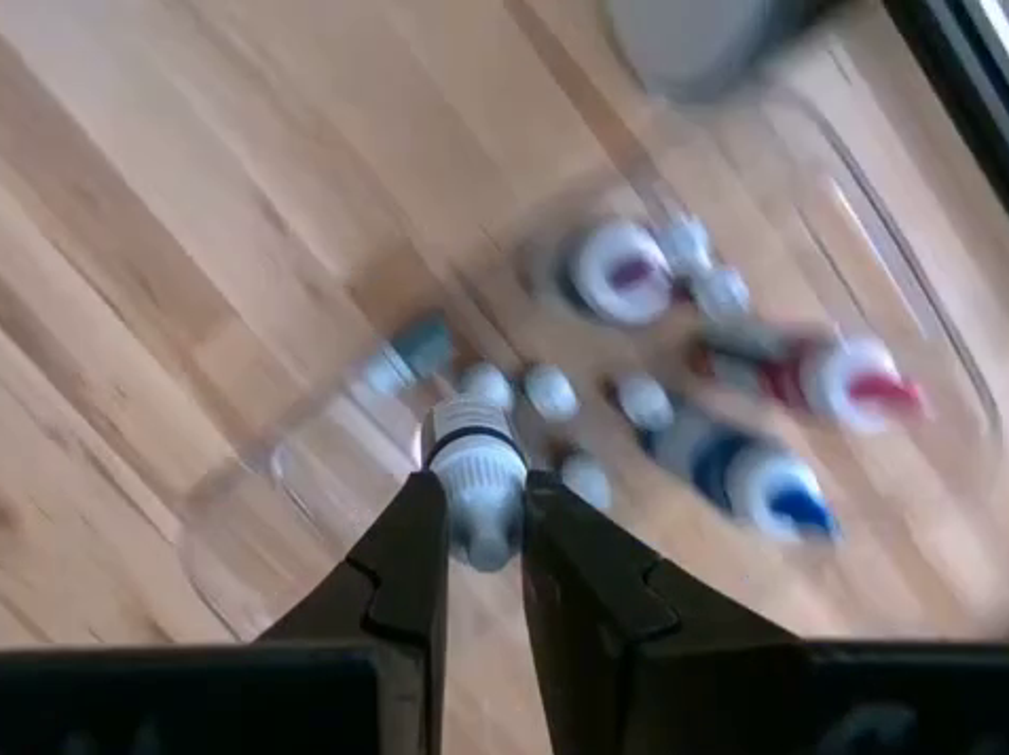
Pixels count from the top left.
To make space for a caption beside the white cap at 548,390, away from the small bottle at 737,466, should the image be padded on the left or right edge?
Answer:
Left
To help a person at the camera spot the white cap at 548,390, should I tell them it's left or right of the small bottle at 737,466?
Answer:
Left
